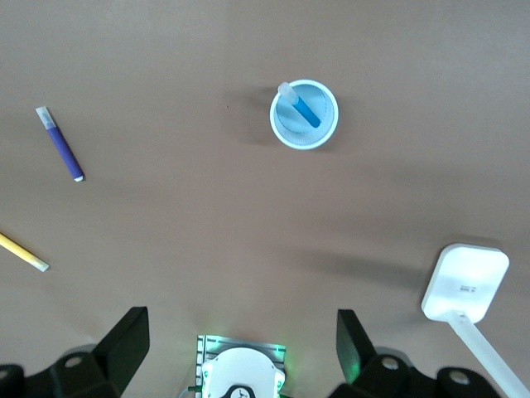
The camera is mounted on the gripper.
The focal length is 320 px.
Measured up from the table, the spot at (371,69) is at 0.000 m.
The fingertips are 0.403 m off the table.
